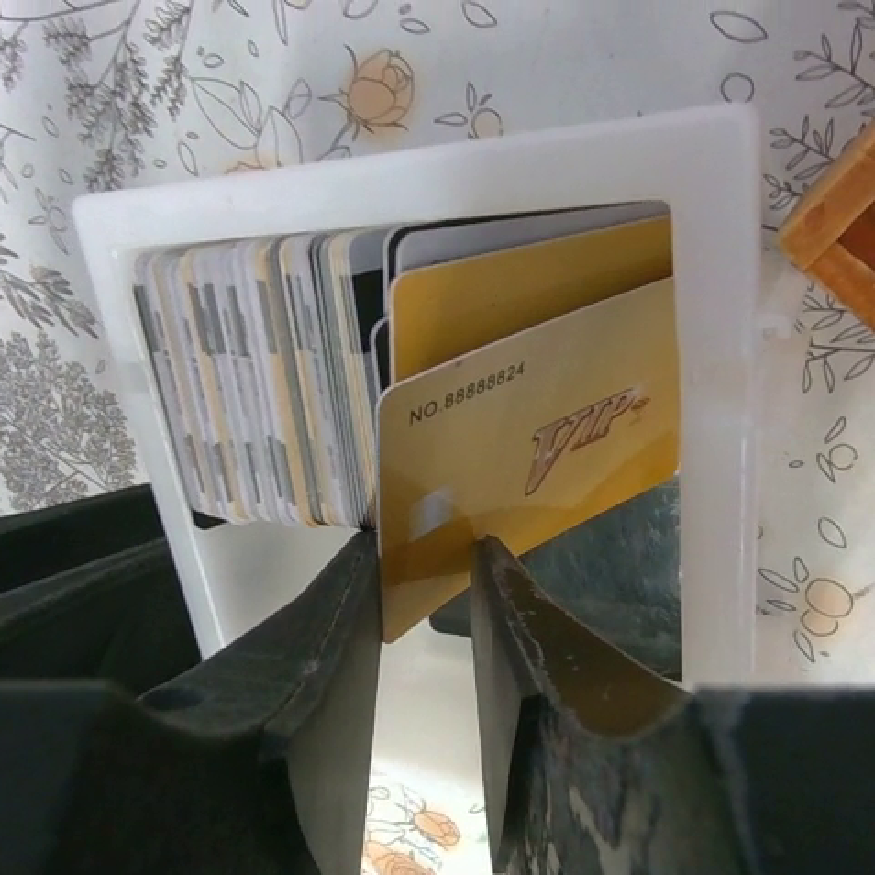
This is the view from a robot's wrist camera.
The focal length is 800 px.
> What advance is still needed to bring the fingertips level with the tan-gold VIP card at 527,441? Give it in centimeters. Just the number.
0.8
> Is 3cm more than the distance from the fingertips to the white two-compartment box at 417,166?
no
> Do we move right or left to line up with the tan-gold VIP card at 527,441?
right
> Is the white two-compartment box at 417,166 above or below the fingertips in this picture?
above
